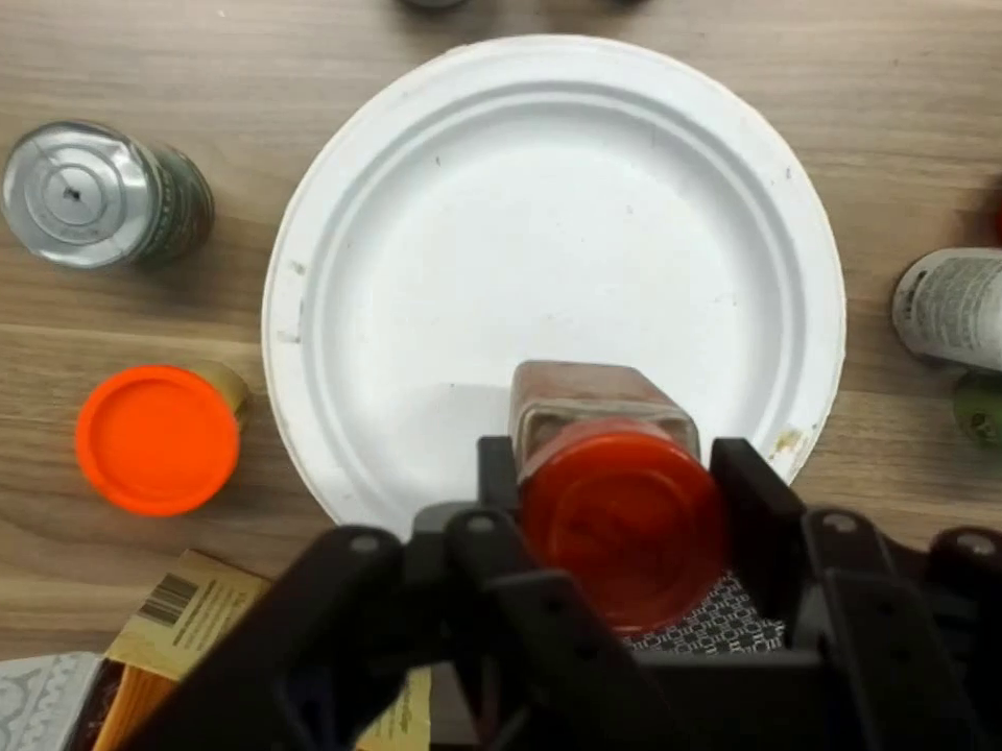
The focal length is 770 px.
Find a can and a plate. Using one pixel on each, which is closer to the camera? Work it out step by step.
Can: at (103, 196), depth ≈ 22.7 cm
Plate: at (553, 210), depth ≈ 29.7 cm
Comparison: 22.7 < 29.7
Closer: can
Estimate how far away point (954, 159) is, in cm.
30.3
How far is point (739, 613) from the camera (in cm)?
28.2
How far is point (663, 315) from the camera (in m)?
0.306
